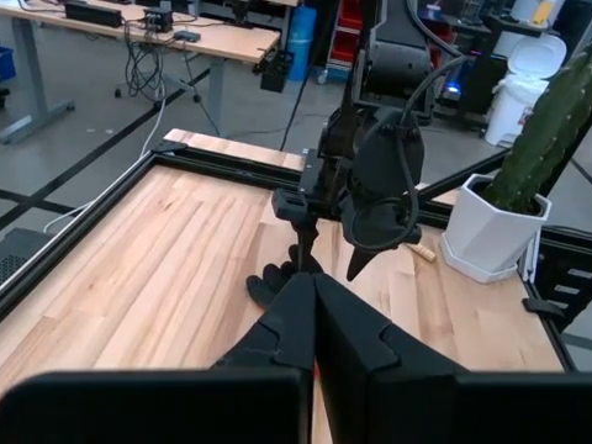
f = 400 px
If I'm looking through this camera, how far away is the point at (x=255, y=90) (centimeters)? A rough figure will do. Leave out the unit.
390
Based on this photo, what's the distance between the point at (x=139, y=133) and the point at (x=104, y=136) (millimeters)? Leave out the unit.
240
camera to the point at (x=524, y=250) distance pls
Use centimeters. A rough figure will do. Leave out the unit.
72
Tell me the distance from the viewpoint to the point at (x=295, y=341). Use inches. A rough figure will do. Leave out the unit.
3
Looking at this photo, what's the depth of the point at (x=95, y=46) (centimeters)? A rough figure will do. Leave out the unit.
421
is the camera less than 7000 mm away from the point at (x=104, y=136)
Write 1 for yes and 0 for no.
1
